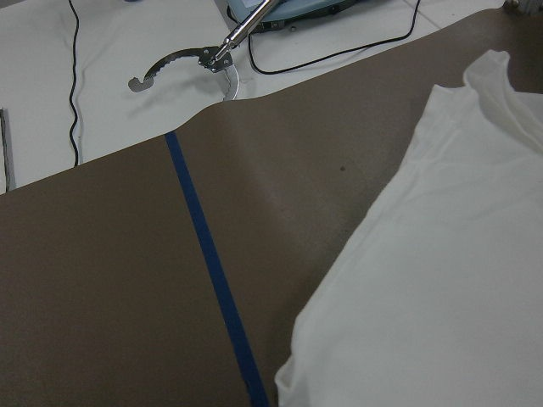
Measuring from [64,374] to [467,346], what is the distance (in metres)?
0.25

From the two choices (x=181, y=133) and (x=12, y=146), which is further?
(x=12, y=146)

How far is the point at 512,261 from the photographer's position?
252 mm

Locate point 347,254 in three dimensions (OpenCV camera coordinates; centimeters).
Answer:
(5.2, 3.4, 27.2)

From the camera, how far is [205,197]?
0.32m

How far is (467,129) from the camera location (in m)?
0.32

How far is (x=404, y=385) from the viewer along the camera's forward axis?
22.1 centimetres

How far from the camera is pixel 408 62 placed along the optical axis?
1.247ft

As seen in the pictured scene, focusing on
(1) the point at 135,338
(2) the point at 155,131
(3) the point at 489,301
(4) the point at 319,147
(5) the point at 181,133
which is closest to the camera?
(3) the point at 489,301

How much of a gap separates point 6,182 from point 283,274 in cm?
44.2

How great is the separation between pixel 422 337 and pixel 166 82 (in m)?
0.51

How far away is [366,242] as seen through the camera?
27.6 centimetres

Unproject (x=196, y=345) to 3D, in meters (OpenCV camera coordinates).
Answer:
(-0.048, 0.089, 0.252)

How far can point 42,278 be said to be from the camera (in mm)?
298

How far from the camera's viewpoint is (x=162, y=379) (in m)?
0.24

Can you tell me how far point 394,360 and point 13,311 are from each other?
265mm

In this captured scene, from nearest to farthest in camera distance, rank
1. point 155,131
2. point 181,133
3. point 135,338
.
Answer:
point 135,338, point 181,133, point 155,131

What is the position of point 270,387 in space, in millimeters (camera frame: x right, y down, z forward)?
(-1, 106, 231)

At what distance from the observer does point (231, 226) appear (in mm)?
300

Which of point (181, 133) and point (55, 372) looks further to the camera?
point (181, 133)

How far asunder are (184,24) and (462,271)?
2.056 ft

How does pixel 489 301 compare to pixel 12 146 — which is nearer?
pixel 489 301

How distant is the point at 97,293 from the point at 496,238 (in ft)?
0.92
